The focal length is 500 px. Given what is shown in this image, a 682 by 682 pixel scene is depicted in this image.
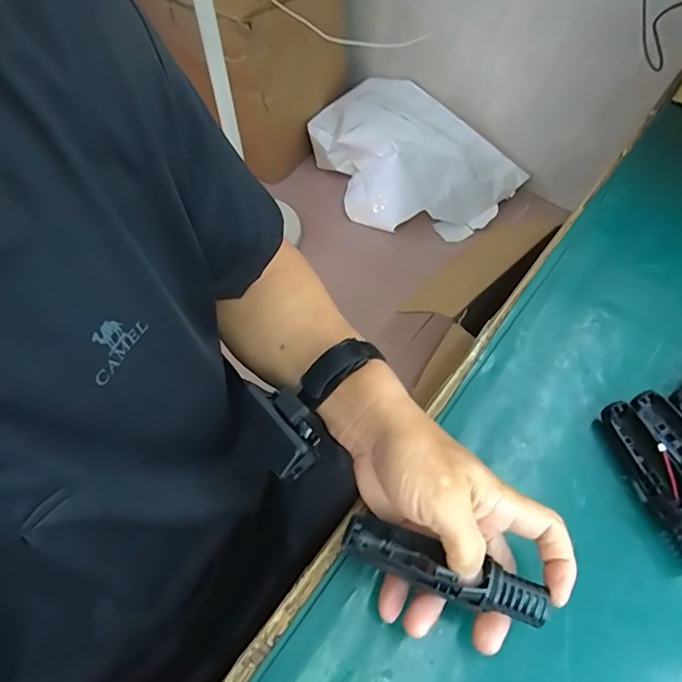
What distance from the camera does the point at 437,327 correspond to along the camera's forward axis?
1065 mm

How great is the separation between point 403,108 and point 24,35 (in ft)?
5.10

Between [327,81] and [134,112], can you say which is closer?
[134,112]

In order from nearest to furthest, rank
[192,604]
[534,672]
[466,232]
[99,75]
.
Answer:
[99,75], [534,672], [192,604], [466,232]

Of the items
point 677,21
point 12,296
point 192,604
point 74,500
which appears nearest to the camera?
point 12,296

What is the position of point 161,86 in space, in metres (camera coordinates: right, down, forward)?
(-0.086, -0.122, 0.245)

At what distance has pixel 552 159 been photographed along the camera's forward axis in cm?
159.3

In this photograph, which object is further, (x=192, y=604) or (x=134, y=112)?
(x=192, y=604)

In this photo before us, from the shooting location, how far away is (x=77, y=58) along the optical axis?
0.689 ft

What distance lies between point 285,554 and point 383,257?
1.16 meters

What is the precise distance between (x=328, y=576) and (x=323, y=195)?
1.50 meters

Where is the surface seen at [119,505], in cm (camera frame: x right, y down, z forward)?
(-11.7, 8.7, 26.9)

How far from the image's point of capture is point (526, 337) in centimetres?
44.0

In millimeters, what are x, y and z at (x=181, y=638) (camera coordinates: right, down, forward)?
(-138, 260, 438)

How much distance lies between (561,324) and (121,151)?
381 mm

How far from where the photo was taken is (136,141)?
23.8 centimetres

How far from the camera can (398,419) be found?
30.8cm

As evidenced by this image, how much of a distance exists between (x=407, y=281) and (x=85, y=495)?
1.33 m

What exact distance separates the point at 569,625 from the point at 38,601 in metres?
0.32

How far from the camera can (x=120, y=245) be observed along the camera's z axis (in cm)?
23.9

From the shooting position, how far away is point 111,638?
0.35m

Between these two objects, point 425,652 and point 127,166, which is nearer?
point 127,166

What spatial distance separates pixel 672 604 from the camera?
32.2 centimetres
